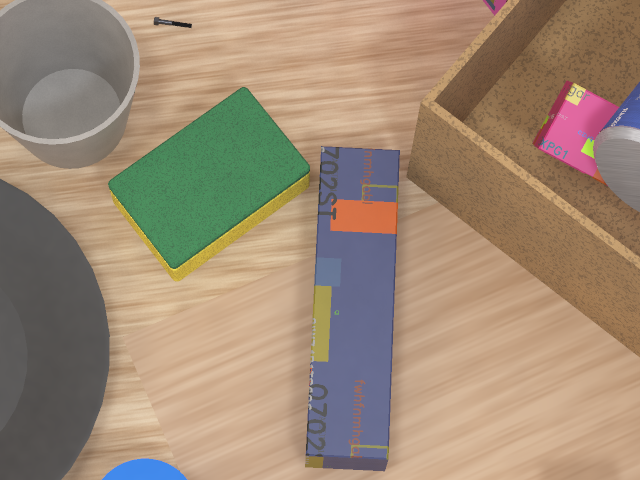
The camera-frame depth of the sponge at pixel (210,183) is 1.014 meters.
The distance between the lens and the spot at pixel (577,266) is 0.973 meters.
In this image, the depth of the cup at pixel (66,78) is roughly 1.061 meters.
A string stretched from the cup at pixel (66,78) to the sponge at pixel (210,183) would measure 0.117 meters.
